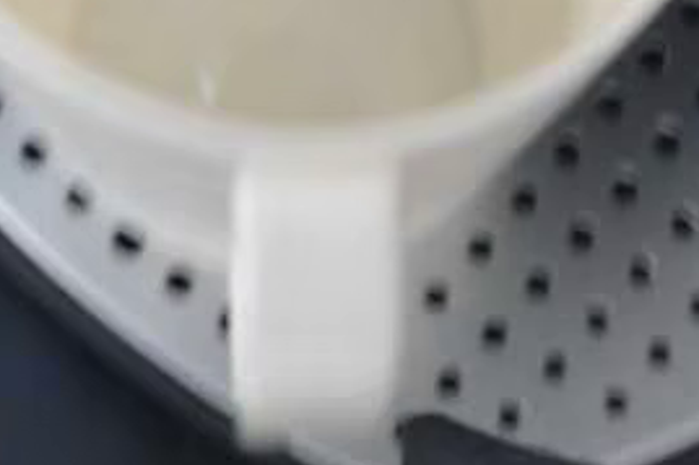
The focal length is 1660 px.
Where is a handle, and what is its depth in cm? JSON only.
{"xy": [320, 242], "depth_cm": 14.7}
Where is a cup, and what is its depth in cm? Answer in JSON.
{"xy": [292, 29], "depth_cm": 22.8}
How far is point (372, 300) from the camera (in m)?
0.149
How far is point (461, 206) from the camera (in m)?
0.227
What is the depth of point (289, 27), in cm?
22.8
